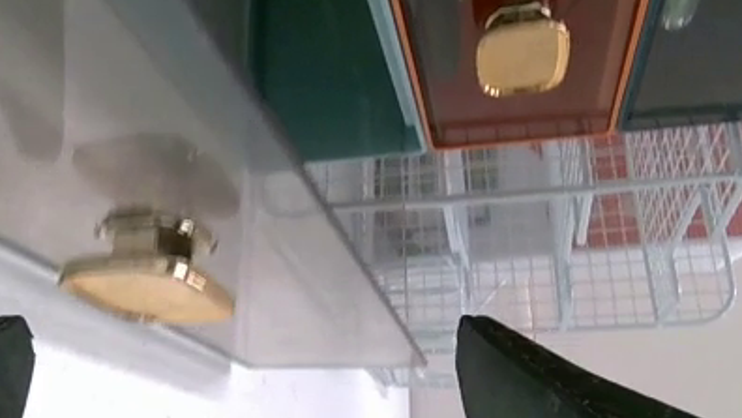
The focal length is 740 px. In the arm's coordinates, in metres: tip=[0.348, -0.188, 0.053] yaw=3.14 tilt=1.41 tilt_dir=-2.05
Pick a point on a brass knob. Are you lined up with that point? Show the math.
Brass knob: pixel (148, 282)
Where the gripper would land if lowered straight down: (37, 336)
Gap right in the image ≈ -0.005 m (as if seen from straight overhead; perspective puts the point's pixel right of the landing spot)
Gap up in the image ≈ 0.010 m
Image right, in the arm's axes = (cos(yaw), sin(yaw)) = (cos(3.14), sin(3.14)) = (-1.000, 0.002)
Image up, in the arm's axes = (-sin(yaw), cos(yaw)) = (-0.002, -1.000)
Move = gap right × image right + gap up × image up = -0.005 × (-1.000, 0.002) + 0.010 × (-0.002, -1.000) = (0.005, -0.010) m
New position = tip + move = (0.348, -0.188) + (0.005, -0.010) = (0.353, -0.198) m
Distance to move = √(0.005² + (-0.010)²) = 0.011 m
Lined up (within 0.02 m)? 0.011 < 0.02, so yes
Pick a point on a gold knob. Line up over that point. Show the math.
Gold knob: pixel (523, 53)
Where the gripper would land if lowered straight down: (37, 336)
Gap right in the image ≈ 0.087 m
Gap up in the image ≈ 0.089 m
Image right, in the arm's axes = (cos(yaw), sin(yaw)) = (cos(3.14), sin(3.14)) = (-1.000, 0.002)
Image up, in the arm's axes = (-sin(yaw), cos(yaw)) = (-0.002, -1.000)
Move = gap right × image right + gap up × image up = 0.087 × (-1.000, 0.002) + 0.089 × (-0.002, -1.000) = (-0.087, -0.089) m
New position = tip + move = (0.348, -0.188) + (-0.087, -0.089) = (0.261, -0.277) m
Distance to move = √((-0.087)² + (-0.089)²) = 0.124 m
Lined up to begin with (within 0.02 m)? 0.124 ≥ 0.02, so no
